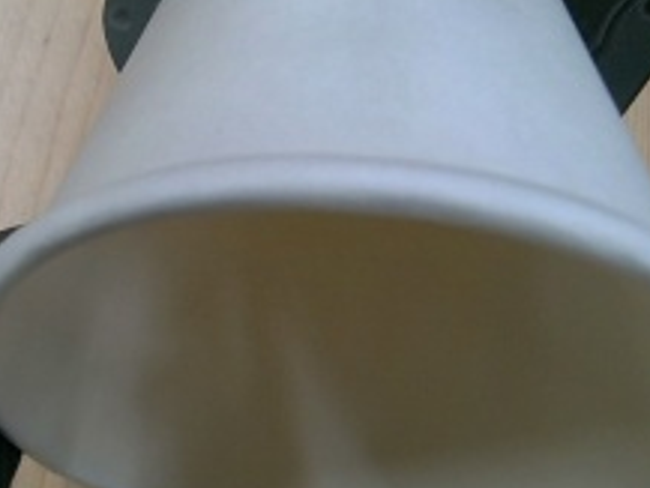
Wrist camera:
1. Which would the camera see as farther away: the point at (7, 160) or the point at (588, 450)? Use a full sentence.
As for the point at (7, 160) and the point at (588, 450), the farther away is the point at (7, 160).
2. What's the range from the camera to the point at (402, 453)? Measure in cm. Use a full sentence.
The photo places the point at (402, 453) at a depth of 8.6 cm.
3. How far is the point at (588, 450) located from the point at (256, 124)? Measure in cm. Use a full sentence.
The distance of the point at (588, 450) from the point at (256, 124) is about 5.6 cm.
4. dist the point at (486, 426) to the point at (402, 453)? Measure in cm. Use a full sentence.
In the real scene, the point at (486, 426) and the point at (402, 453) are separated by 1.1 cm, point to point.
